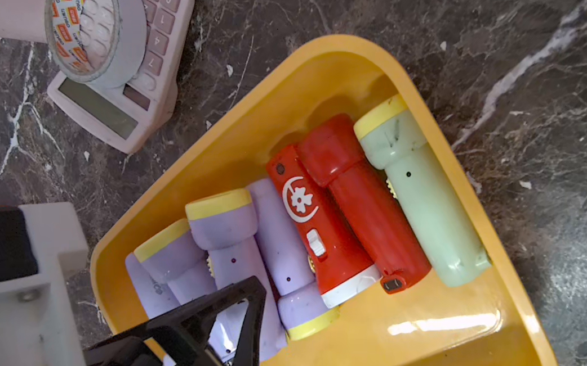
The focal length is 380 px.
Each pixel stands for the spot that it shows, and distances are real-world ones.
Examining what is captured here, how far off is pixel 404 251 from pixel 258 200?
11.7 cm

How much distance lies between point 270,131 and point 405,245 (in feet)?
0.416

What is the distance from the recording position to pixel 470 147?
25.1cm

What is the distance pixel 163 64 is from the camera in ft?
1.199

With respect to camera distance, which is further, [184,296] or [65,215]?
[184,296]

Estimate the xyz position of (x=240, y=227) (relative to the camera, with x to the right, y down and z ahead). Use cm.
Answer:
(-3.7, 3.2, 28.9)

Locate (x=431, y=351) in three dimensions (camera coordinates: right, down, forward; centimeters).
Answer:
(10.6, 12.1, 27.1)

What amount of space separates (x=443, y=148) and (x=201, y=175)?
18.4cm

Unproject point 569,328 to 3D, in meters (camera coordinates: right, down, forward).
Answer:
(0.181, 0.089, 0.216)

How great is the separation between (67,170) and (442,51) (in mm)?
424

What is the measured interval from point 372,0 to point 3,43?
46.6cm

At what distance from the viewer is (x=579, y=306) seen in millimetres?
214

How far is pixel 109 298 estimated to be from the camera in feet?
1.181

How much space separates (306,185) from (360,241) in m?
0.055

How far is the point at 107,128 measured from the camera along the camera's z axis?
403 millimetres

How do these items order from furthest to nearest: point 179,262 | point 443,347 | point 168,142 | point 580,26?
1. point 168,142
2. point 179,262
3. point 443,347
4. point 580,26

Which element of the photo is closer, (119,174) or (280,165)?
(280,165)

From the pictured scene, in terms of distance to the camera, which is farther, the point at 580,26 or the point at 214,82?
the point at 214,82

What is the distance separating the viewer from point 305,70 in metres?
0.251

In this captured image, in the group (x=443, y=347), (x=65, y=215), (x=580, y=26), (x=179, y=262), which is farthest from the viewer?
(x=179, y=262)

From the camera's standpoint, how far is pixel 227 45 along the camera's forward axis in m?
0.349

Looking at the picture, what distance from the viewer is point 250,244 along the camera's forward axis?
29.5 centimetres

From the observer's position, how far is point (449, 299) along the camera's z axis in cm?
26.2
